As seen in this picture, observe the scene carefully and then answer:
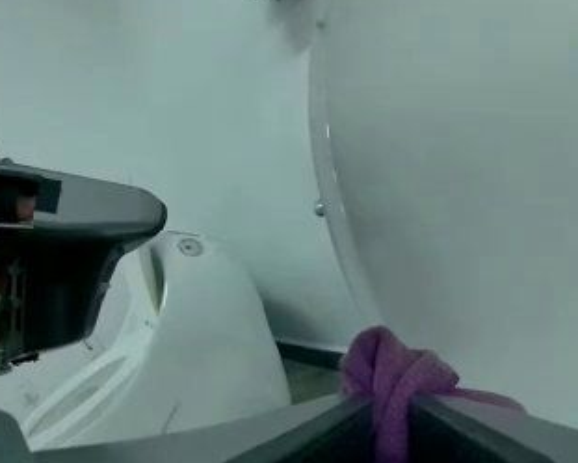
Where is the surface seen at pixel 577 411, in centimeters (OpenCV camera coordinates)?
(15.9, 10.8, 8.6)

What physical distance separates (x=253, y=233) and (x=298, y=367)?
506 millimetres

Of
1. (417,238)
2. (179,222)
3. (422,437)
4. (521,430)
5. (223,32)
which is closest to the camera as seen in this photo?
(521,430)

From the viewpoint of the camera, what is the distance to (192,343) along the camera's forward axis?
528 mm

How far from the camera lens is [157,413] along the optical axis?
460 mm

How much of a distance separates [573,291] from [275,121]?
67.7 cm

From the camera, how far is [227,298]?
0.605 meters

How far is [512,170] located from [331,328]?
2.606 ft

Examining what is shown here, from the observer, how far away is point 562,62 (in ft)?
0.269

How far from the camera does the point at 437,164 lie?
145 mm

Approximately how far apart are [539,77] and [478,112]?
0.122 ft

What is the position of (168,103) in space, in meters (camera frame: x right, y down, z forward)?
(-0.471, -0.472, 1.064)

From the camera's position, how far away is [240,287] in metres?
0.648

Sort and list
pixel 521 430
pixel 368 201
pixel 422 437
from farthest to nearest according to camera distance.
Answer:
pixel 368 201 > pixel 422 437 > pixel 521 430

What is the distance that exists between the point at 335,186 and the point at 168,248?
48.8 cm

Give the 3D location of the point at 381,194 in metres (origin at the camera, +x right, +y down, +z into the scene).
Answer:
(0.060, -0.025, 0.178)

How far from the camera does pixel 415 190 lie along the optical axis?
0.523ft

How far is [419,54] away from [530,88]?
0.069 meters

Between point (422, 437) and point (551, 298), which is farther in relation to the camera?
point (551, 298)

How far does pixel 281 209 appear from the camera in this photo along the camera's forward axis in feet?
2.564

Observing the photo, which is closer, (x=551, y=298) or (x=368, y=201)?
(x=551, y=298)

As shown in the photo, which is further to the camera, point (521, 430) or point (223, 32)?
point (223, 32)

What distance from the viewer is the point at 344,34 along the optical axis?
7.05 inches
